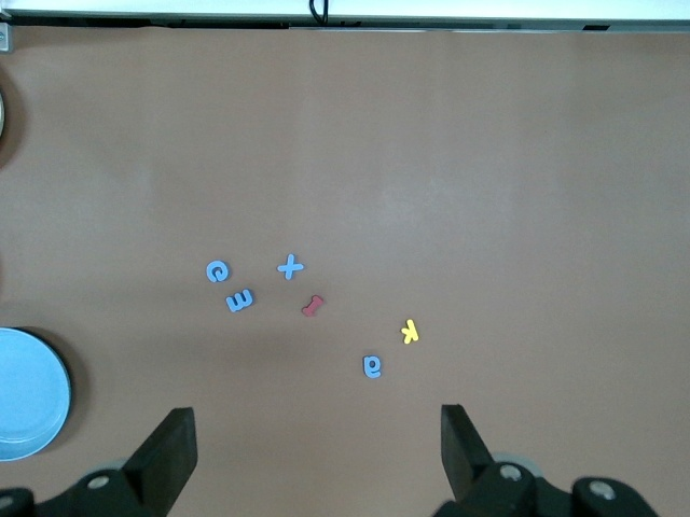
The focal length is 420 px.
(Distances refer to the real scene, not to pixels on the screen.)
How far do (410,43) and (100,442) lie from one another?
764 mm

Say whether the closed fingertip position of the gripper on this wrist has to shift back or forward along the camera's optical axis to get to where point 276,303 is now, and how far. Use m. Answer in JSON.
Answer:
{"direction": "forward", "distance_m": 0.464}

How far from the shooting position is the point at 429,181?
2.039 ft

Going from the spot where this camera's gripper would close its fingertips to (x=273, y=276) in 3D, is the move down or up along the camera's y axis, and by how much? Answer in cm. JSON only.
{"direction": "up", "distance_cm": 3.6}

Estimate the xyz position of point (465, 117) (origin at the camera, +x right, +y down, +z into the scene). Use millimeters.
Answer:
(175, -212, 618)

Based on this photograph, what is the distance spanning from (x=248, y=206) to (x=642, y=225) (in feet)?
1.949

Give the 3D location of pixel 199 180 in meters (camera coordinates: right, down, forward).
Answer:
(-0.219, -0.119, 0.619)

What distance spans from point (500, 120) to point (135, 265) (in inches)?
23.17

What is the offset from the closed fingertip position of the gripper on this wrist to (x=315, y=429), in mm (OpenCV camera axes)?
(-38, 199, 473)

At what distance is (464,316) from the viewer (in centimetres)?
63.0

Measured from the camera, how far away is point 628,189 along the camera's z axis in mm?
623

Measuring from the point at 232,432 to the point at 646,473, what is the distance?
644mm

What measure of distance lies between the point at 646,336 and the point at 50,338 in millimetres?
910

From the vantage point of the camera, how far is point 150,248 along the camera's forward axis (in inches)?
24.52

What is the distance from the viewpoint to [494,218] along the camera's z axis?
0.624 metres

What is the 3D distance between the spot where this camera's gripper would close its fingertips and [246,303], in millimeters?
480

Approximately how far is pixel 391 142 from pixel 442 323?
0.282 m

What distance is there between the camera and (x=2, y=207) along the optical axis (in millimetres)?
619

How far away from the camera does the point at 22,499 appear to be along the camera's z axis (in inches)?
3.80

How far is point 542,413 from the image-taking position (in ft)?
2.093

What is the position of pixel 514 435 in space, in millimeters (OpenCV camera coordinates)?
(258, 271, 639)

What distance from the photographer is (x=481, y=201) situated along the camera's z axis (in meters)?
0.623
